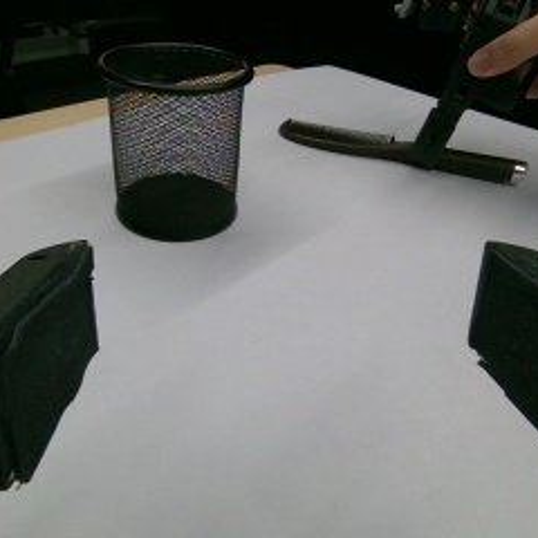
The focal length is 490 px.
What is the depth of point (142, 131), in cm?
26.9
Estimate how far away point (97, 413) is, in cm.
20.7
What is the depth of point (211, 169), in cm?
29.0
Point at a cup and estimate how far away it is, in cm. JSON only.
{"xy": [171, 175], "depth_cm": 28.4}
